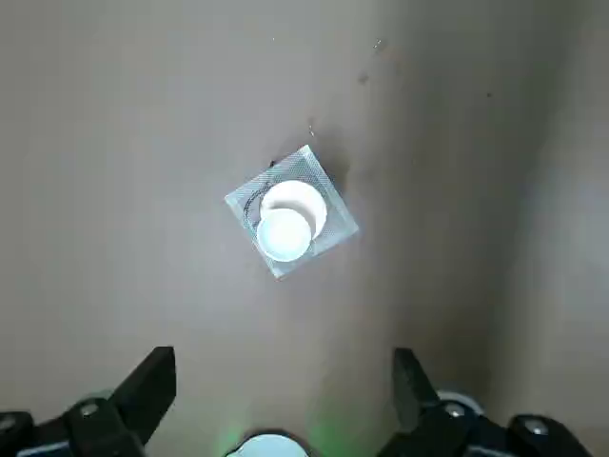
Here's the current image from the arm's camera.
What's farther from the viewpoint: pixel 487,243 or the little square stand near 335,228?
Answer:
pixel 487,243
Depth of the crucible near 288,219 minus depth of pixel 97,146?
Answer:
-5.4 inches
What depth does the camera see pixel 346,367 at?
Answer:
26.2 inches
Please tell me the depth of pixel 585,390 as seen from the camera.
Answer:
26.1 inches
